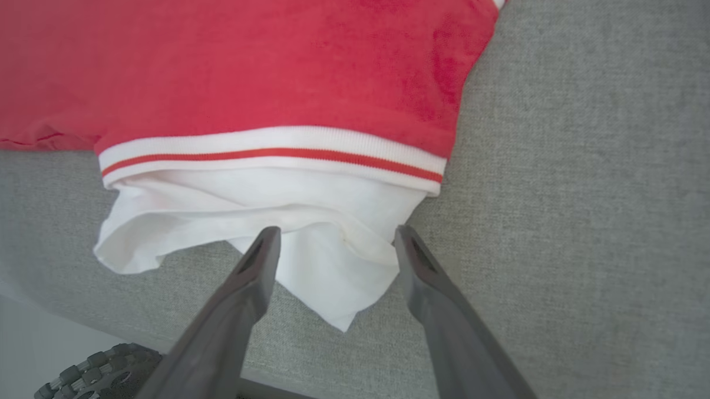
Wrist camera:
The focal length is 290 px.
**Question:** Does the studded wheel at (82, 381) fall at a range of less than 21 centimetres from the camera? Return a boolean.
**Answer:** false

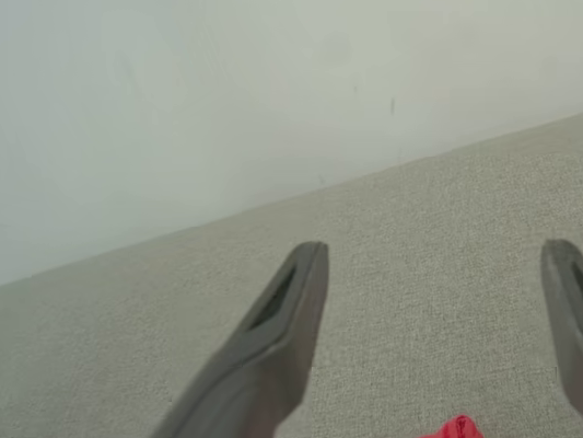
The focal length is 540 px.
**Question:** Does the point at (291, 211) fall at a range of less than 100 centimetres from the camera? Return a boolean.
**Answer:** true

